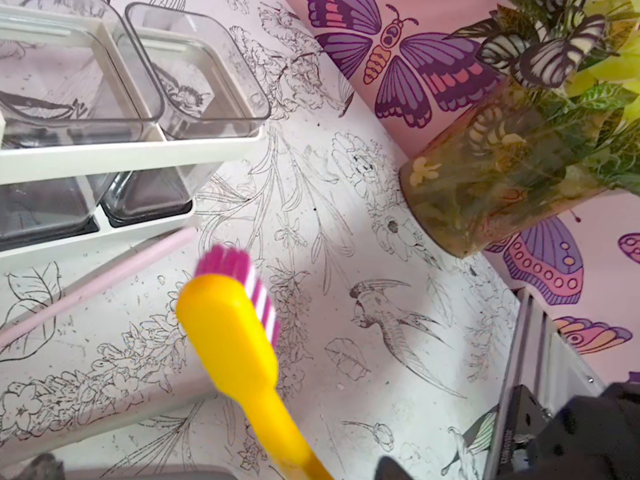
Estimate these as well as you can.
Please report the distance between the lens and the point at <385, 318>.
It's about 42.5 centimetres away.

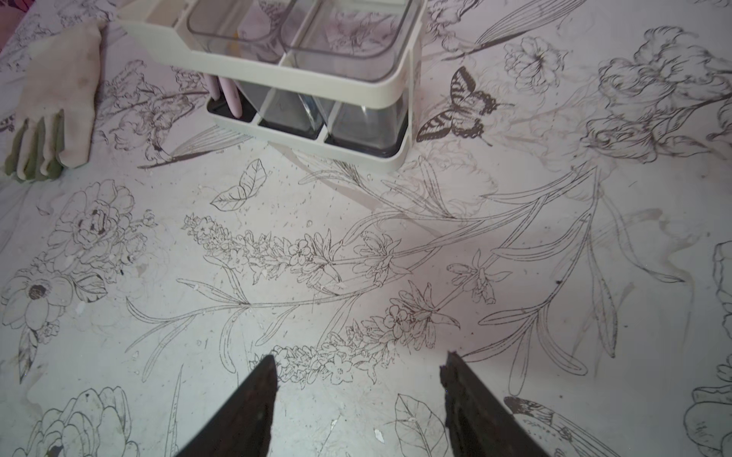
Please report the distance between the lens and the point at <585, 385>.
It's about 17.1 centimetres away.

